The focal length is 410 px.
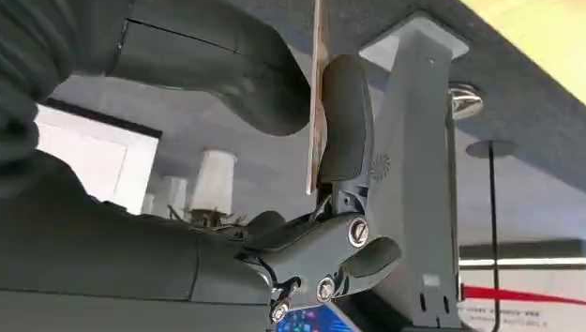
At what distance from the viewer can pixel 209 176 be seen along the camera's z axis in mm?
2929

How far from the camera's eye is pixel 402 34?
1.451m

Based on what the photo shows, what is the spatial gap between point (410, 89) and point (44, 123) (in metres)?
2.116

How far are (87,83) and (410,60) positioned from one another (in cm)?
175.3

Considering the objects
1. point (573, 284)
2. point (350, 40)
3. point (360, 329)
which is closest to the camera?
point (360, 329)

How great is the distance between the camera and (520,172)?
2.741 meters

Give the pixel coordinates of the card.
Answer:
(320, 60)

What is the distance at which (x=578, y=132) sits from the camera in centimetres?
207.6

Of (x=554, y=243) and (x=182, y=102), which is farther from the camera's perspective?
(x=554, y=243)

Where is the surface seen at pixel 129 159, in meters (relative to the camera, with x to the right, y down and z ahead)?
(-1.028, -0.042, 2.627)

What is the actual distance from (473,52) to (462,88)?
22.2 cm

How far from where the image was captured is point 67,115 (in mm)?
2478

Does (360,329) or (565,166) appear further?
(565,166)

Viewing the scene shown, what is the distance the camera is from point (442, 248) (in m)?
1.245

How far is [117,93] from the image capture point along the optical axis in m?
2.319

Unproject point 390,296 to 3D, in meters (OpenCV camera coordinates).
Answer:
(0.286, 0.381, 1.185)

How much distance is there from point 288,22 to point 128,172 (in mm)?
1584

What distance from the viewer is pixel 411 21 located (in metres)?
1.389
